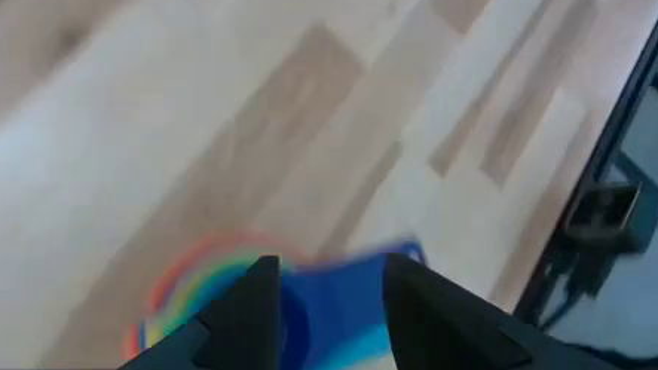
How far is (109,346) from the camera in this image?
0.773ft

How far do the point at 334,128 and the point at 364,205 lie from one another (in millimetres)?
53

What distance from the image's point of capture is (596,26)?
0.440 m

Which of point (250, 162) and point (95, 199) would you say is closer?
point (95, 199)

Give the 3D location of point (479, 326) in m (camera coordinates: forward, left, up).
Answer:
(0.072, -0.022, -0.021)

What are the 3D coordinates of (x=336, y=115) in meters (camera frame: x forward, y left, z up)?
(0.316, -0.004, 0.045)

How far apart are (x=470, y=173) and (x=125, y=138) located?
0.766ft

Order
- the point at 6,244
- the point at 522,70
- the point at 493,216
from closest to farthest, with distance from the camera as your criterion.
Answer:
1. the point at 6,244
2. the point at 493,216
3. the point at 522,70

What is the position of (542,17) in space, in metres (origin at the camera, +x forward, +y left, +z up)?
(0.414, -0.175, 0.138)

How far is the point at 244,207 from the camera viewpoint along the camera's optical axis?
0.279m

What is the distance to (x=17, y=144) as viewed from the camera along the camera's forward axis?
0.235 meters

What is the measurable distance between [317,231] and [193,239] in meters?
0.075

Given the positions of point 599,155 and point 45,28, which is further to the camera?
point 599,155

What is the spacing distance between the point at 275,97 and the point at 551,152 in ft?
0.742

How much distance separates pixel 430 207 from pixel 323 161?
0.083 metres

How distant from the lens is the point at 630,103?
0.436m

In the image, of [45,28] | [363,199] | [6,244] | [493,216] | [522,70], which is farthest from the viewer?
[522,70]

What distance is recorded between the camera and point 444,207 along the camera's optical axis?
0.338 m

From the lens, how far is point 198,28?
28.7cm

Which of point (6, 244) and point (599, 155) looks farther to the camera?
point (599, 155)

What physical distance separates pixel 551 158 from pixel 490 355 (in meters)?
0.360

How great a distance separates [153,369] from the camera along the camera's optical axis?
0.186 feet

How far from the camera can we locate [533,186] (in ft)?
1.232
